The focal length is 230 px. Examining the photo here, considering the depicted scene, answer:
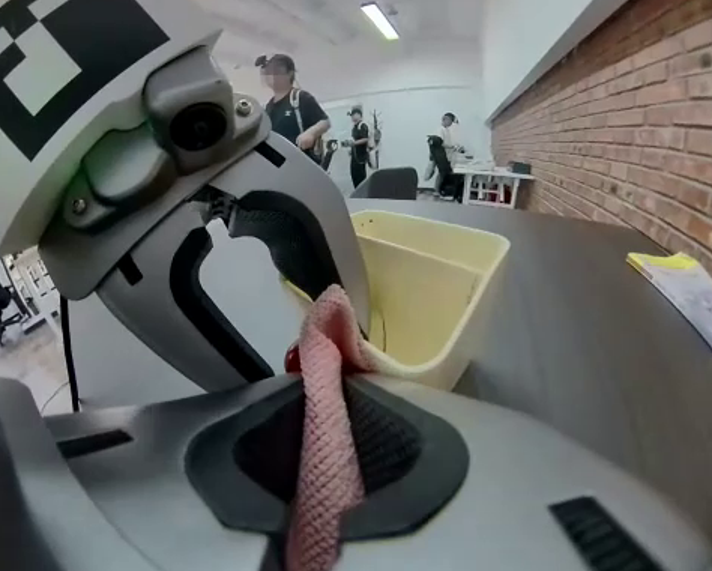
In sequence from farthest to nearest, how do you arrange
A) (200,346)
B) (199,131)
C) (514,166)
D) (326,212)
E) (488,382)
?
1. (514,166)
2. (488,382)
3. (326,212)
4. (200,346)
5. (199,131)

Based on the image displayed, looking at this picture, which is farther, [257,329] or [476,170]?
[476,170]

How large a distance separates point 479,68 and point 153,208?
5.37 metres

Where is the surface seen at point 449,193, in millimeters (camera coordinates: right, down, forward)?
(1376, -1297, 2978)

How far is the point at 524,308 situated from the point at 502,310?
0.097 ft

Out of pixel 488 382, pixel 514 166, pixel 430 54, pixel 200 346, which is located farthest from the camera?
pixel 430 54

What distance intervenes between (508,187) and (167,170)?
2.16 meters

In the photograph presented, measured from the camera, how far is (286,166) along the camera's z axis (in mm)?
95

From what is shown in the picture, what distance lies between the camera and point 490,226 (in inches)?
17.86

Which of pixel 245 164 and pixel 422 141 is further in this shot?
pixel 422 141

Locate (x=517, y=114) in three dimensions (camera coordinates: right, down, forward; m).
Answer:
(1.677, -1.635, 1.633)

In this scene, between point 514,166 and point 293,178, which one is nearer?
point 293,178

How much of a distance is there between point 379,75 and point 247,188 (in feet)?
18.15

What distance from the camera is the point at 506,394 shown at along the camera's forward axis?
150 millimetres

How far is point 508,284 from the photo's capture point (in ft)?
0.88

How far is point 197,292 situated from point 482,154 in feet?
16.58

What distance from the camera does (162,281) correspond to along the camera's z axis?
0.07m

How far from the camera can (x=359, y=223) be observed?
0.20 metres

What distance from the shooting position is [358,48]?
324.0 centimetres

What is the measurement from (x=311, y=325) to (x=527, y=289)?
0.948 ft

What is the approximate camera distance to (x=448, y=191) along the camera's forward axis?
2977 mm

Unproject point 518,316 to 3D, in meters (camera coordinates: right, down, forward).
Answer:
(0.175, 0.037, 0.219)

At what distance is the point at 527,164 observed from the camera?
1.43 m
